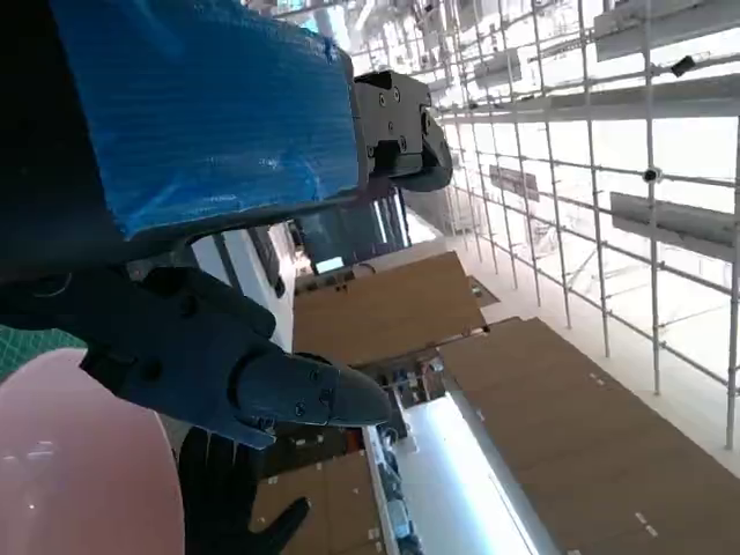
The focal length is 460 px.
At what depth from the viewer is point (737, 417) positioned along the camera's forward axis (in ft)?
7.91

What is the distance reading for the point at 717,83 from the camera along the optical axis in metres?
2.19

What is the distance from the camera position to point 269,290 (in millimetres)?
1175

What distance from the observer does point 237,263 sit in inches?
41.03

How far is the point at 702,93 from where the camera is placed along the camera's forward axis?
7.453 ft
